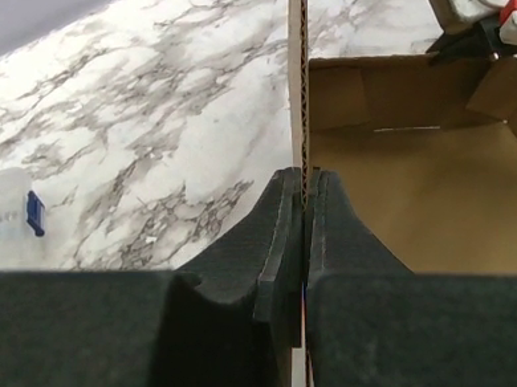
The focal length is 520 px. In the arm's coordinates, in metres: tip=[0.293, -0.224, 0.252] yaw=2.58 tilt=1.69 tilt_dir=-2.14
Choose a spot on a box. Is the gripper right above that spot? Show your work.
Box: pixel (471, 163)
Spot straight below the gripper: below the image
Offset right in the image: about 0.117 m
Offset up in the image: about 0.184 m
Image right, in the arm's axes = (cos(yaw), sin(yaw)) = (cos(2.58), sin(2.58)) = (-0.846, 0.533)
Image up, in the arm's axes = (-sin(yaw), cos(yaw)) = (-0.533, -0.846)
Move = offset right * image right + offset up * image up = 0.117 * (-0.846, 0.533) + 0.184 * (-0.533, -0.846) = (-0.197, -0.093) m
Goal = tip + move = (0.293, -0.224) + (-0.197, -0.093) = (0.096, -0.317) m
Distance to move = sqrt((-0.197)^2 + (-0.093)^2) = 0.218 m
Lined up (within 0.02 m)? 0.218 >= 0.02, so no
